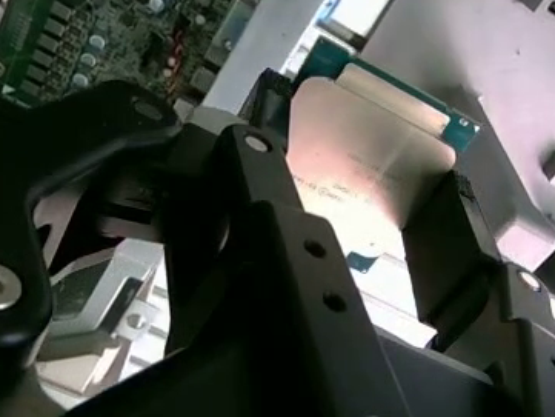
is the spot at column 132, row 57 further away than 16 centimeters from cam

yes

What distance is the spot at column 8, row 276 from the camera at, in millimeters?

The camera is 69 millimeters from the spot at column 8, row 276.

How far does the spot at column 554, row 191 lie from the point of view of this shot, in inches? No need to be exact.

Approximately 15 inches.

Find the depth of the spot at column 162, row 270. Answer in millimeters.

Approximately 255 millimeters.

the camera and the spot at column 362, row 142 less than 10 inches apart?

yes

